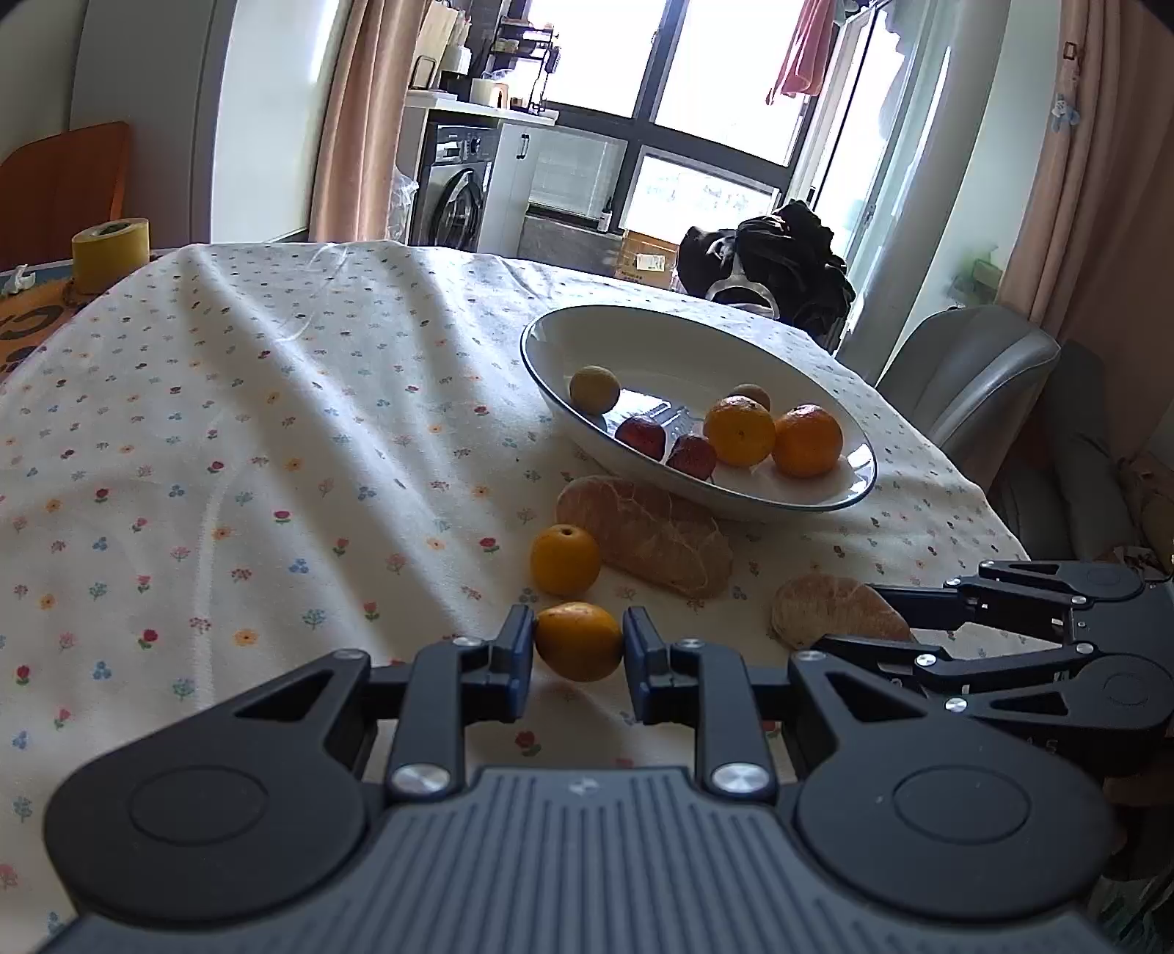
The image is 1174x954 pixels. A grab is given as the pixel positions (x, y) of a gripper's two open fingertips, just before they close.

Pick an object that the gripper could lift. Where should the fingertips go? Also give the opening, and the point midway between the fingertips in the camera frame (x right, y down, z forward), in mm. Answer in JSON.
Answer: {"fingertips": [[475, 577], [635, 564]], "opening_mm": 64, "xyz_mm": [-8, 30, 202]}

